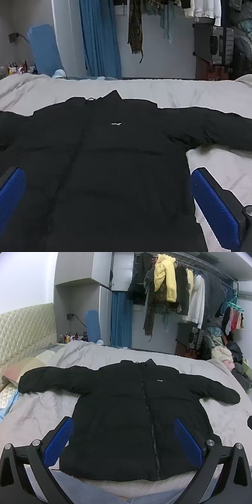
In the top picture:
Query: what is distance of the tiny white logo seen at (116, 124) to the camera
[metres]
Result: I'd estimate 0.634m.
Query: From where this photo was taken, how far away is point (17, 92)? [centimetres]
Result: 94.6cm or so.
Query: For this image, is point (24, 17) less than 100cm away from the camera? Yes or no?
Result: No.
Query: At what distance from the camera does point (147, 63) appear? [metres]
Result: About 2.426m from the camera.
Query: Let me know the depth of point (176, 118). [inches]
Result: Roughly 23.7in.
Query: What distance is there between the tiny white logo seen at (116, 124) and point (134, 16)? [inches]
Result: About 45.9in.
